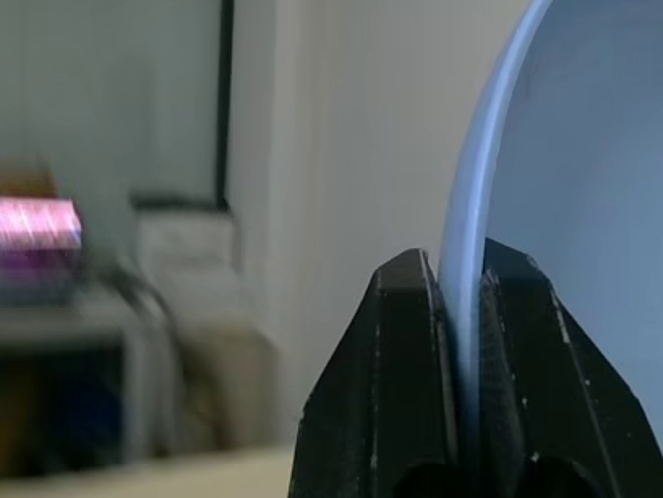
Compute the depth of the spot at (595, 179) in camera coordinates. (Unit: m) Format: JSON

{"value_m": 0.127}

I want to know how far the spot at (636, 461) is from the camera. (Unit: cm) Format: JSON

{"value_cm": 6.0}

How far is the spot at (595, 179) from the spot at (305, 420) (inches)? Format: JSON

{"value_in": 3.5}

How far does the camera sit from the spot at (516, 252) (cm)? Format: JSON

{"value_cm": 7.9}

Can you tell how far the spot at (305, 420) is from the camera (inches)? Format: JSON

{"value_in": 2.6}

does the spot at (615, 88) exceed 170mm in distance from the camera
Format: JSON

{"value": false}

